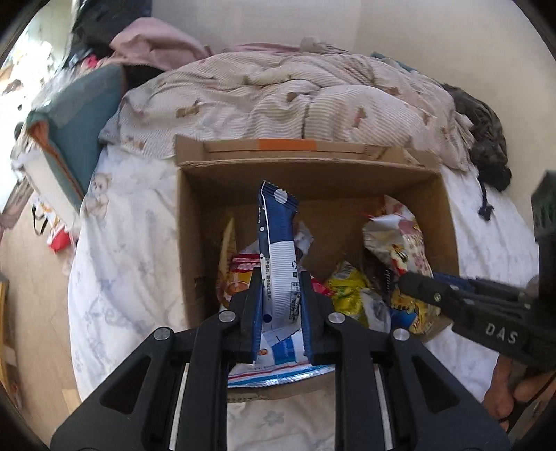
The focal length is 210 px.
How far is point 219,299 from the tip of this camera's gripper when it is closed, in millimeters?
75

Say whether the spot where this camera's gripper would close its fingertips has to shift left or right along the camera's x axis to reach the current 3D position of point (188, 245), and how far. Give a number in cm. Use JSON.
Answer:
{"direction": "left", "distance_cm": 6.8}

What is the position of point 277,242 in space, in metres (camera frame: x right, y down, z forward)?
(-0.001, 0.010, 0.110)

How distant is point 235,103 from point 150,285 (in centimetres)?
44.9

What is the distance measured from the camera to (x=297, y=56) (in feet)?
1.69

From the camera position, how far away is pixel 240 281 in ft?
0.58

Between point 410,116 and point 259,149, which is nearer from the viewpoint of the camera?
point 259,149

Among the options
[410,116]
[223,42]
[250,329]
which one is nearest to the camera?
[250,329]

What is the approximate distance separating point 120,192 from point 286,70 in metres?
0.49

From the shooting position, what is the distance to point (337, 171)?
0.19 meters

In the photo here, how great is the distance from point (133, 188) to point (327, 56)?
0.70 metres

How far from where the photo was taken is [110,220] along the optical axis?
286 millimetres

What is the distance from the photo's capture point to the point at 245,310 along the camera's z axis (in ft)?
0.27

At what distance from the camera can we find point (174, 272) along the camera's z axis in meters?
0.26

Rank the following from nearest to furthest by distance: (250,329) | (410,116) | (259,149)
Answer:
1. (250,329)
2. (259,149)
3. (410,116)

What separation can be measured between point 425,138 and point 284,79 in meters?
0.37

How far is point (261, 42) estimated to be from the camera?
1.05 metres

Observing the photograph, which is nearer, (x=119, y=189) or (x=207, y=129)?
(x=119, y=189)

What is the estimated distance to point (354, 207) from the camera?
0.28 metres

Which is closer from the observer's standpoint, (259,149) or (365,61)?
(259,149)

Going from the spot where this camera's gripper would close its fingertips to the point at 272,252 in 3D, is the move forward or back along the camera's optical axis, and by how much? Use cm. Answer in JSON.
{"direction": "back", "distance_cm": 2.4}

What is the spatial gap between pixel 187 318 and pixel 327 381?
4.84 inches

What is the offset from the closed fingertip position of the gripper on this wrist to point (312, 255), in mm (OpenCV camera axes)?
(39, 4, 122)

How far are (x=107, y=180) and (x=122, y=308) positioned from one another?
286 millimetres

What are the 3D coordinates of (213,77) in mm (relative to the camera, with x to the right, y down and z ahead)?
(-179, -395, 467)

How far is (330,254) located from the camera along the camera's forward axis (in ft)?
0.84

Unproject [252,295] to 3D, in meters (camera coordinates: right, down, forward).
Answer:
(-0.012, 0.033, 0.093)
